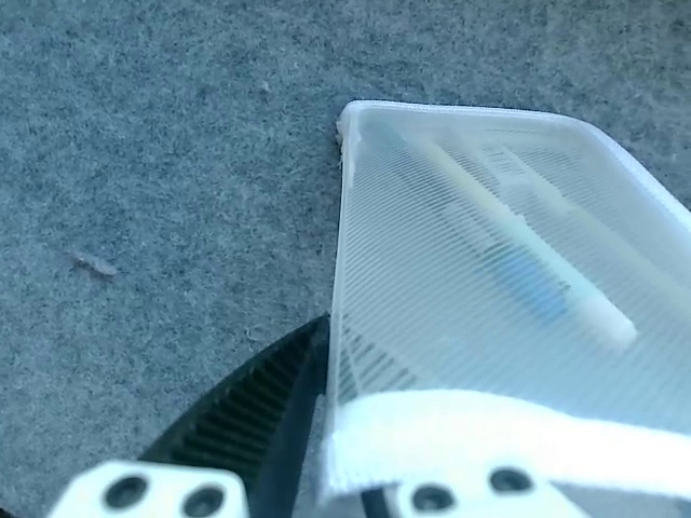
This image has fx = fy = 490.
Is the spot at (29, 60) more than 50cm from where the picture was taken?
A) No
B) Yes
A)
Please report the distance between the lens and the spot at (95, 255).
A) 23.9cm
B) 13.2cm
A)
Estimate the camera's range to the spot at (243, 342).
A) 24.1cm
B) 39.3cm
A)
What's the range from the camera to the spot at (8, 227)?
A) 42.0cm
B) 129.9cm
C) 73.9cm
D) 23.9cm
D)
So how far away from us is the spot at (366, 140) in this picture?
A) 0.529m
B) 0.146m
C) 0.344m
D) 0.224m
D)
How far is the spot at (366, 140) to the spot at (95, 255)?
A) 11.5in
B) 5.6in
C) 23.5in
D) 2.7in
B)
